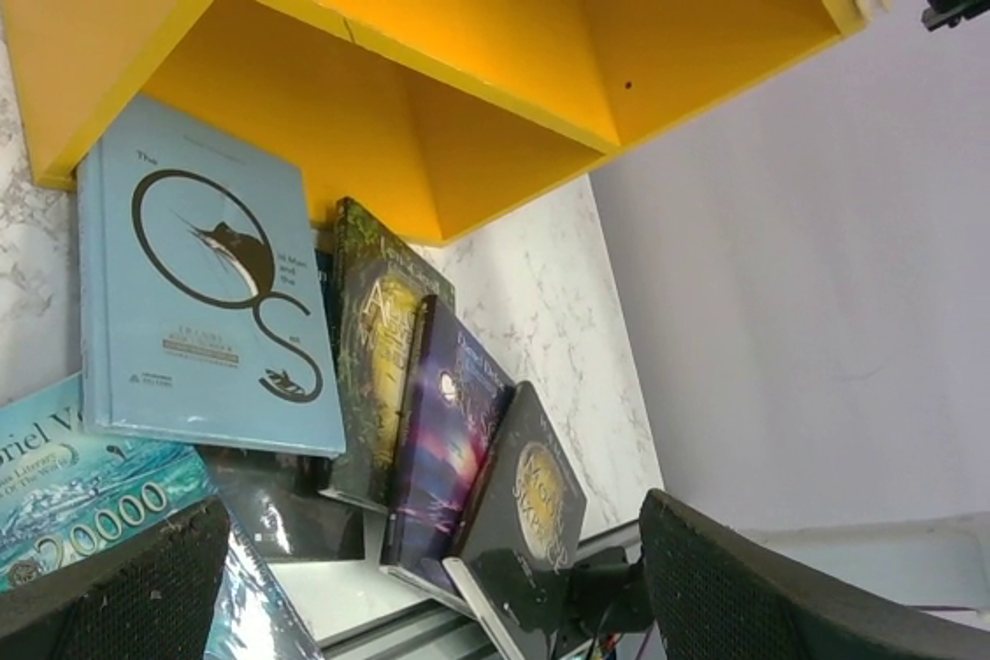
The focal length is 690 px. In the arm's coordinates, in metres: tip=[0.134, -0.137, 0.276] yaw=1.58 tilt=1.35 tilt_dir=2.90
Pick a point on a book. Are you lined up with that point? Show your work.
Book: at (204, 320)
Where the gripper would land, going straight down: (17, 603)
Error right in the picture ≈ 0.047 m
Error up in the picture ≈ 0.150 m
Picture right, in the arm's axes = (cos(yaw), sin(yaw)) = (cos(1.58), sin(1.58)) = (-0.009, 1.000)
Picture up, in the arm's axes = (-sin(yaw), cos(yaw)) = (-1.000, -0.009)
Move = error right × picture right + error up × picture up = 0.047 × (-0.009, 1.000) + 0.150 × (-1.000, -0.009) = (-0.150, 0.046) m
Target = tip + move = (0.134, -0.137) + (-0.150, 0.046) = (-0.016, -0.091) m
Distance to move = √((-0.150)² + 0.046²) = 0.157 m
Lined up (within 0.02 m)? 0.157 ≥ 0.02, so no
